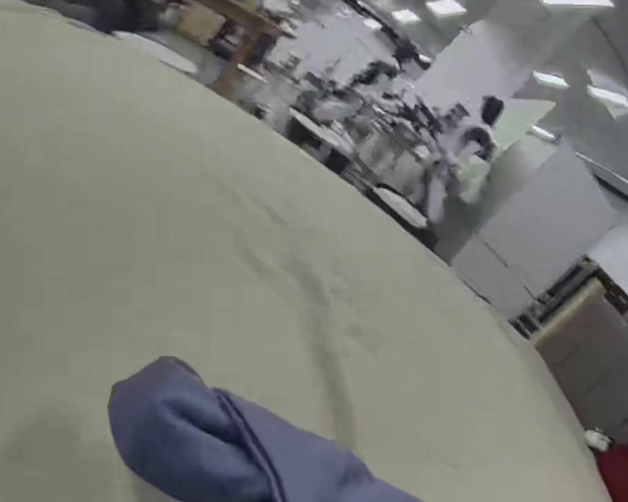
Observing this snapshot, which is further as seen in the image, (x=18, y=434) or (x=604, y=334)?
(x=604, y=334)

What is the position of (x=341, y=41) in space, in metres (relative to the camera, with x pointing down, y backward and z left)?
(-3.568, -6.140, -0.496)

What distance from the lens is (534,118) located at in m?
3.359

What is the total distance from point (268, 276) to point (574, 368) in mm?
1323

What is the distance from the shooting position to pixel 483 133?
283.7 centimetres

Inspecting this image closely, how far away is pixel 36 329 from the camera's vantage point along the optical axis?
0.135 m

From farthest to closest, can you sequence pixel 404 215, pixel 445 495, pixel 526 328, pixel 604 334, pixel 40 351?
pixel 526 328 → pixel 404 215 → pixel 604 334 → pixel 445 495 → pixel 40 351

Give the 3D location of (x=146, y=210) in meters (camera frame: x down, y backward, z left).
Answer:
(-0.034, -0.267, 0.118)

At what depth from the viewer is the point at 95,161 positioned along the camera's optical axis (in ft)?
0.902

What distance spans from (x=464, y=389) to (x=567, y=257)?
3559 mm

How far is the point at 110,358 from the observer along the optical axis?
0.151 metres

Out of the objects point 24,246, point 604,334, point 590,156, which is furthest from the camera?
point 590,156

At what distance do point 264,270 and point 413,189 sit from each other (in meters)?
3.435

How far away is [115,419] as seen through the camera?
0.106m

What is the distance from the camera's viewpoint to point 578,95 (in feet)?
19.615

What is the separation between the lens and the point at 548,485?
1.354ft

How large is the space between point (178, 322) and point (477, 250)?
3461 millimetres

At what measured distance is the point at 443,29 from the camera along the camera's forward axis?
6264mm

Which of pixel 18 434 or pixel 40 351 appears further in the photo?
pixel 40 351

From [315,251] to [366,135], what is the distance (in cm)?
402.2

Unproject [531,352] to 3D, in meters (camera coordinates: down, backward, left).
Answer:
(0.305, -1.179, -0.748)

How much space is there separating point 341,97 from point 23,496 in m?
3.986

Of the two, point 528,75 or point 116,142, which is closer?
point 116,142
